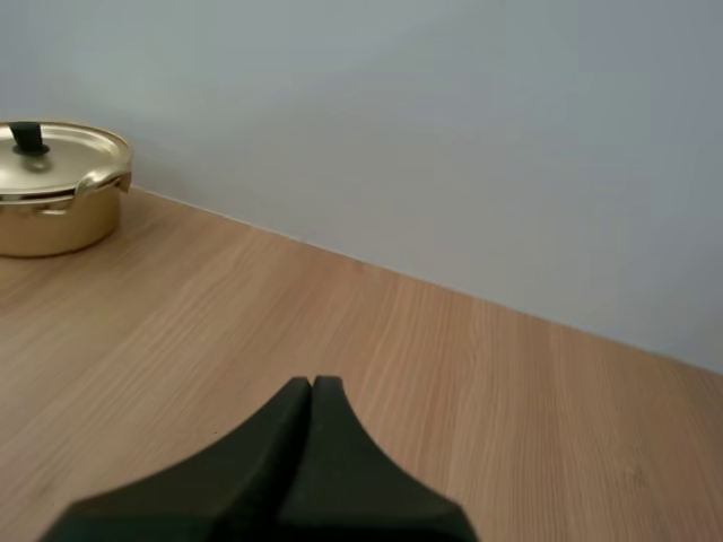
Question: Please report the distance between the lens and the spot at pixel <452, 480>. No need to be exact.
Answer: 12in.

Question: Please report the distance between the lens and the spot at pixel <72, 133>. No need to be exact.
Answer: 17in.

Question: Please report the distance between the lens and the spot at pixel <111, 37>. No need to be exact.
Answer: 17in.

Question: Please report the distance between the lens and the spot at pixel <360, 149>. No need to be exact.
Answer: 17in.

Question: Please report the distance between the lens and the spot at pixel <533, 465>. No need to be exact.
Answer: 13in.

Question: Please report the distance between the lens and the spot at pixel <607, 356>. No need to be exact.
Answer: 17in.

